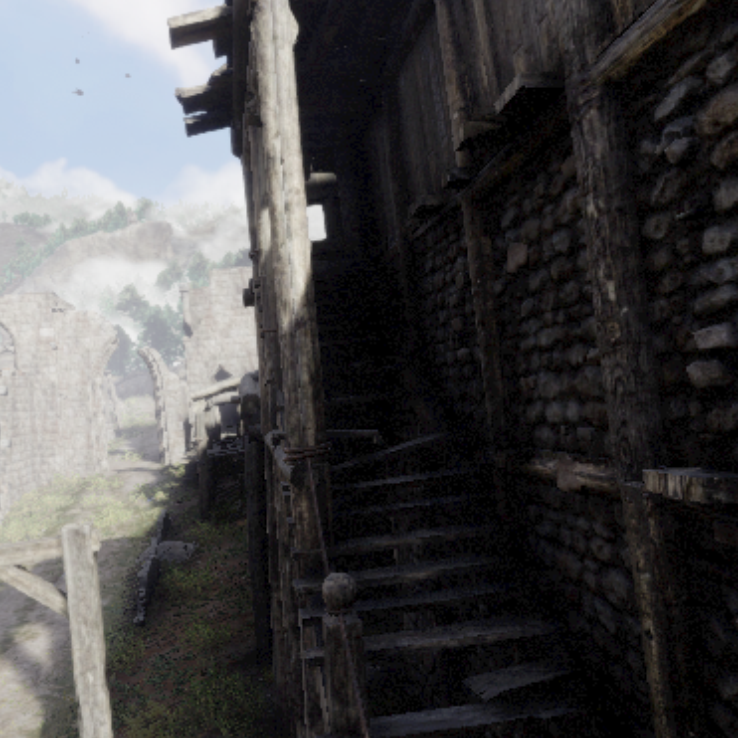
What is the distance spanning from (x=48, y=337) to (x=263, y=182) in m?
30.0

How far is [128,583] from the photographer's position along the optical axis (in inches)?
735

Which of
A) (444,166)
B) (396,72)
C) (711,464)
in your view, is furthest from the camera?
(396,72)

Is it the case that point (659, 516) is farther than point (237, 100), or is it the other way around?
point (237, 100)

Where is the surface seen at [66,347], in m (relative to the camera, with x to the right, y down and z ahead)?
(-17.29, -1.29, 34.54)

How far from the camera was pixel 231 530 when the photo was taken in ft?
75.0

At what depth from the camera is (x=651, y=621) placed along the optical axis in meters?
4.44

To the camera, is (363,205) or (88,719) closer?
(88,719)

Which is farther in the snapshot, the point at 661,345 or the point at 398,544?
the point at 398,544

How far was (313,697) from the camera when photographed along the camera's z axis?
6.54 m

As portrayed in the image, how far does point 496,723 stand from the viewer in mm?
5282

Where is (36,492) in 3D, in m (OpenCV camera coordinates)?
(-17.26, 6.34, 31.61)

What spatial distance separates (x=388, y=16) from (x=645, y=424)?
7.26 m

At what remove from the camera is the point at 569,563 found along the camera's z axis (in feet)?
19.0

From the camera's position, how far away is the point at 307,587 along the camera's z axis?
20.1 ft

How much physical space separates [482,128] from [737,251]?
255cm

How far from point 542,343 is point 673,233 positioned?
195cm

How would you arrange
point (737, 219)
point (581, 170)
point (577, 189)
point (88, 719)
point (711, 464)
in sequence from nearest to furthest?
point (737, 219), point (711, 464), point (581, 170), point (577, 189), point (88, 719)

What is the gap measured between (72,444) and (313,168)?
89.9 feet

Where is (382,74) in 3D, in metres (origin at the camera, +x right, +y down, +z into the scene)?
(0.18, -4.50, 9.52)

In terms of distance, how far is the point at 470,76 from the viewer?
271 inches

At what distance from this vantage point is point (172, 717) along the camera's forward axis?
38.7ft

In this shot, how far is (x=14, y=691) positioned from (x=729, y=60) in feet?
50.6
